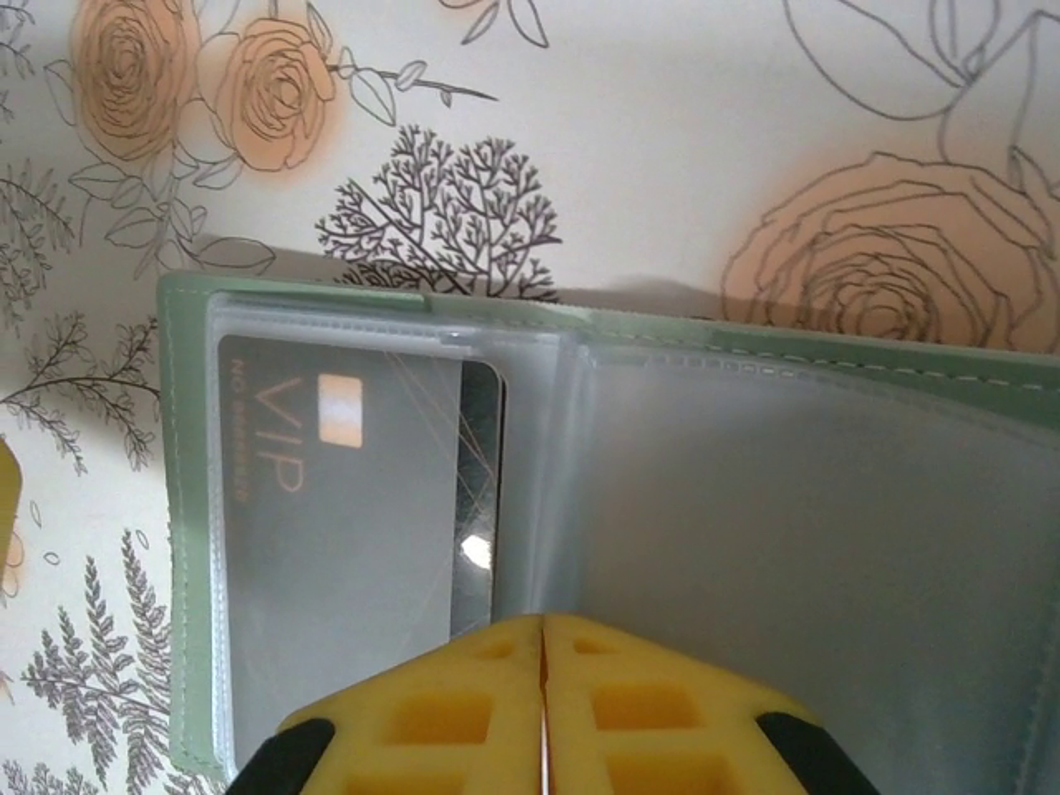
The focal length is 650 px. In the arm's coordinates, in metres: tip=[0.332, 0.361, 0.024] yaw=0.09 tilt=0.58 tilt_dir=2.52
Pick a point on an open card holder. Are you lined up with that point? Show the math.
Open card holder: pixel (713, 481)
Going straight down, the gripper lands at: (565, 622)
Offset right in the image ~ 0.022 m
Offset up in the image ~ 0.024 m
Image right, in the arm's axes = (cos(yaw), sin(yaw)) = (cos(0.09), sin(0.09)) = (0.996, 0.090)
Image up, in the arm's axes = (-sin(yaw), cos(yaw)) = (-0.090, 0.996)
Move = offset right * image right + offset up * image up = 0.022 * (0.996, 0.090) + 0.024 * (-0.090, 0.996) = (0.020, 0.026) m
New position = tip + move = (0.332, 0.361) + (0.020, 0.026) = (0.352, 0.387) m
Distance to move = sqrt(0.020**2 + 0.026**2) = 0.033 m
Lined up (within 0.02 m)? 0.033 >= 0.02, so no
